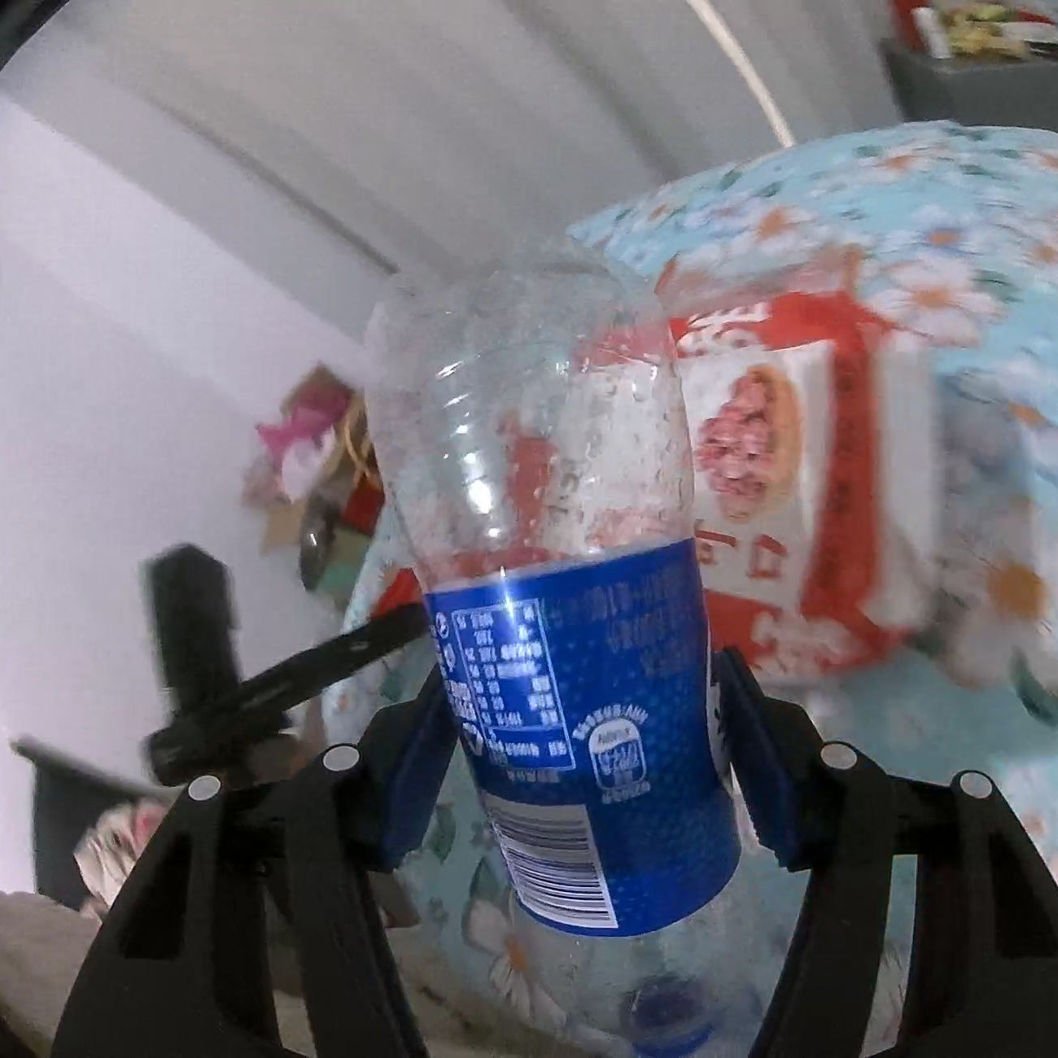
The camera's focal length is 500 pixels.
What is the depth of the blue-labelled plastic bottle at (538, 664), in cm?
9.2
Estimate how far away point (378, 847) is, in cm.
6.1
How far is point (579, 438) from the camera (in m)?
0.09
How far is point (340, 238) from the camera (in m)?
1.05
